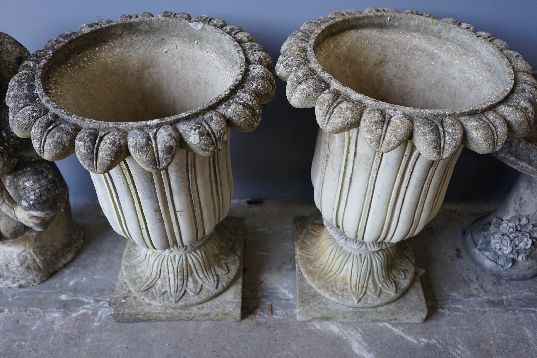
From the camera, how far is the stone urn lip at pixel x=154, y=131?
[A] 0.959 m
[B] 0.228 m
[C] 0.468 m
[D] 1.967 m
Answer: A
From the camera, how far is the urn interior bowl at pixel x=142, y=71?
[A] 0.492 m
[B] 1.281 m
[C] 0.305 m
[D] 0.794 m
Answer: B
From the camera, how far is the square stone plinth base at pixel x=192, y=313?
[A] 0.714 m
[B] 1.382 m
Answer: B
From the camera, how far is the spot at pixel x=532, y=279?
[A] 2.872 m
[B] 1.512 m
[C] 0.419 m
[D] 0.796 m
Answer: B
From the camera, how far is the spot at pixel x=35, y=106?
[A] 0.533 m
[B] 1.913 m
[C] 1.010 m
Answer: C
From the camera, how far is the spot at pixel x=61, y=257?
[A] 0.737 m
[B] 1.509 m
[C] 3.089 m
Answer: B
